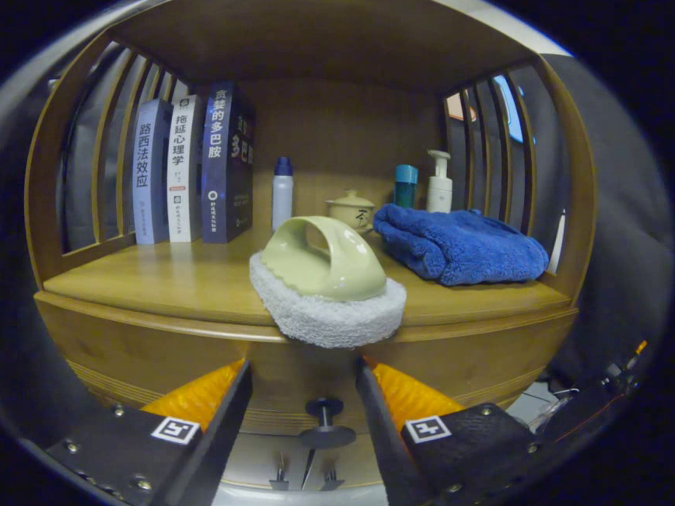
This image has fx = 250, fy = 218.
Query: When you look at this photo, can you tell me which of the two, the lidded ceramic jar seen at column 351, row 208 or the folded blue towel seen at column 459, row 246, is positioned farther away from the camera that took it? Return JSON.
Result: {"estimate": "lidded ceramic jar"}
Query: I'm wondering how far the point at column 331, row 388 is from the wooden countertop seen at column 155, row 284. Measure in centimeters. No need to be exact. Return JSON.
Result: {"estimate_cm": 16}
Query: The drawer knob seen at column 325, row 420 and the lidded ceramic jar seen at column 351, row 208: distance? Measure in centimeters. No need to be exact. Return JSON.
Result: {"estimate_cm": 31}
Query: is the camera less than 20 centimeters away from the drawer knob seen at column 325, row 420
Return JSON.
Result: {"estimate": true}
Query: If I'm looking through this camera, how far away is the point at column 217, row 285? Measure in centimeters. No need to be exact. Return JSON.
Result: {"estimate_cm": 18}
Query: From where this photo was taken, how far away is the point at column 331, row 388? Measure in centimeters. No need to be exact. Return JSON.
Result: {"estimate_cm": 14}
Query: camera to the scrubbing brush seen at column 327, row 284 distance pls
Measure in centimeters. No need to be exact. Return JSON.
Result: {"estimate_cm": 12}
